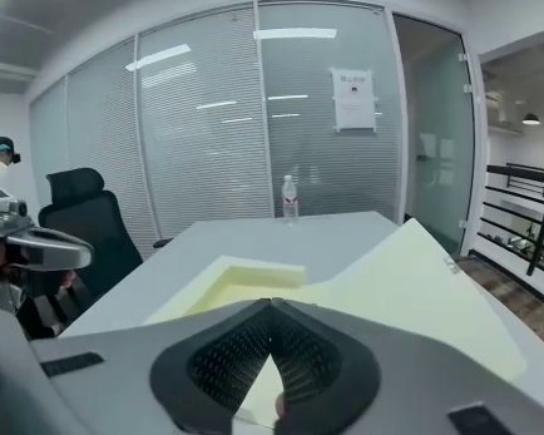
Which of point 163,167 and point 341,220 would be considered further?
point 163,167

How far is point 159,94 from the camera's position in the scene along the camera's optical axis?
4.038 ft

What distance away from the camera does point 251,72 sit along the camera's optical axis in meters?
1.175

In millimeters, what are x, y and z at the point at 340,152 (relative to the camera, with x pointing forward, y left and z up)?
(1331, -516, 490)

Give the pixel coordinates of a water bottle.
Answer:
(288, 194)

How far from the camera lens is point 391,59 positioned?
106.3cm

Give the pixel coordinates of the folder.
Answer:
(434, 293)

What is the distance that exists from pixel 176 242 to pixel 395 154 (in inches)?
63.69

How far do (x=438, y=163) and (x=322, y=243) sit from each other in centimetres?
170.3

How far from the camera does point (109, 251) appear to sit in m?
0.820

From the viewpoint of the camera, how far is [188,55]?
3.714 ft

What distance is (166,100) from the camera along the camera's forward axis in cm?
124.9

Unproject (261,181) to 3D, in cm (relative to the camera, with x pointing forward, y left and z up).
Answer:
(142.2, 8.2, 27.8)

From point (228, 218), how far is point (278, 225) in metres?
0.749

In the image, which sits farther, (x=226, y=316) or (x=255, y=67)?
(x=255, y=67)

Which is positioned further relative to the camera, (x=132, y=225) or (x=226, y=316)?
(x=132, y=225)

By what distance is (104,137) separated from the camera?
1.327 m

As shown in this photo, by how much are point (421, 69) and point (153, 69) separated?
232.2cm

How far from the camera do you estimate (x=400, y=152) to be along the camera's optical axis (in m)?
1.288
